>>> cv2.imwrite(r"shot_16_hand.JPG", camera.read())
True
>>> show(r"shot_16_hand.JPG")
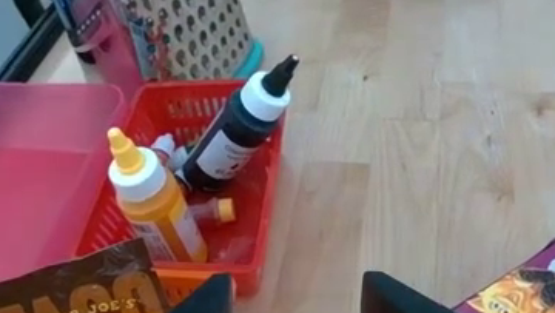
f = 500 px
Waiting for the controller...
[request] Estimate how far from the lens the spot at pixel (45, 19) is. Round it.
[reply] 54 centimeters
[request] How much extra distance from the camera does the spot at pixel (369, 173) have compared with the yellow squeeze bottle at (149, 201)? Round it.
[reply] 10 centimeters
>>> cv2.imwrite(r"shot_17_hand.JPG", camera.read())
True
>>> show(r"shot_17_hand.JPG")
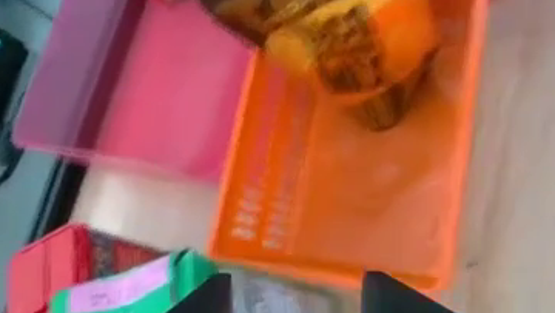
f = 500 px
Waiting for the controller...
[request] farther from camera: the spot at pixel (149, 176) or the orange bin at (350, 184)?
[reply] the spot at pixel (149, 176)
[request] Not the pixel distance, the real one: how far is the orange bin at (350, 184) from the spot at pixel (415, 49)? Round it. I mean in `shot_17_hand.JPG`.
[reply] 8 centimeters
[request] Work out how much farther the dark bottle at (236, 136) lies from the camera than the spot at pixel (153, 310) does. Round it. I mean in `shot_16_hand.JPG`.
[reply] 10 centimeters
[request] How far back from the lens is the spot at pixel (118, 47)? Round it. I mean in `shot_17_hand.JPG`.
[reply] 41 centimeters
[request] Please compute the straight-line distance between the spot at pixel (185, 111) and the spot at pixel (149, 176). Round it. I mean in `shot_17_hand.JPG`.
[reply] 5 centimeters
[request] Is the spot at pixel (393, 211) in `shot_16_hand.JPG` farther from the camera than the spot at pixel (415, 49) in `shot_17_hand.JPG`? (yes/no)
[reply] yes
